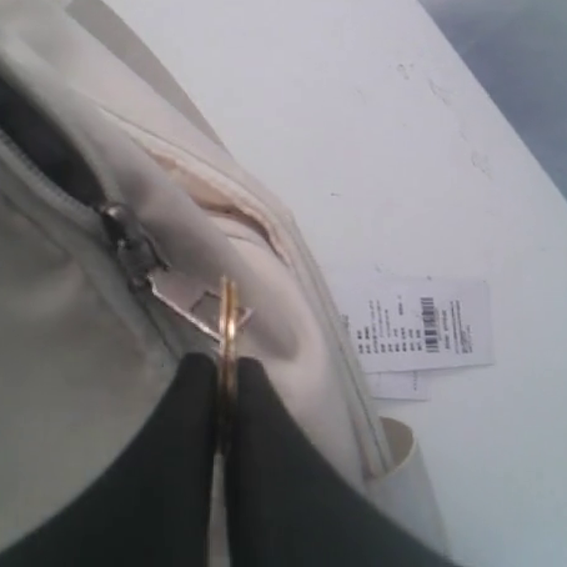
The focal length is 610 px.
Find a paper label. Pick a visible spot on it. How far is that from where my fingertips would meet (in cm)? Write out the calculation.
Where the fingertips would meet: pixel (219, 405), depth ~ 12.0 cm
Paper label: pixel (411, 324), depth ~ 33.1 cm
Ahead = object depth - fingertip depth = 33.1 - 12.0 = 21.1 cm
Right of the fingertips ~ 10.2 cm
Down from the fingertips ~ 1.2 cm
Distance = sqrt(ahead**2 + right**2 + down**2) = sqrt(21.1**2 + 10.2**2 + 1.2**2) = 23.5 cm
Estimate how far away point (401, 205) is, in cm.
34.2
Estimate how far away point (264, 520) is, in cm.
6.7
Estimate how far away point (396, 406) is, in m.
0.322
